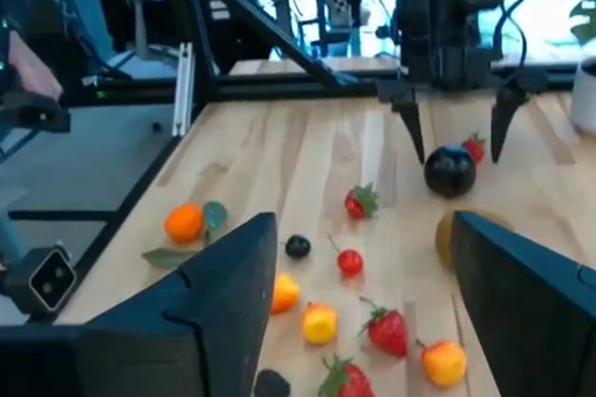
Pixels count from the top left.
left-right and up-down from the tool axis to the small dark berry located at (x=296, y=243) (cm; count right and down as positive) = -5, 18
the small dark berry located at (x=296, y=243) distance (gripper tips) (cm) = 34
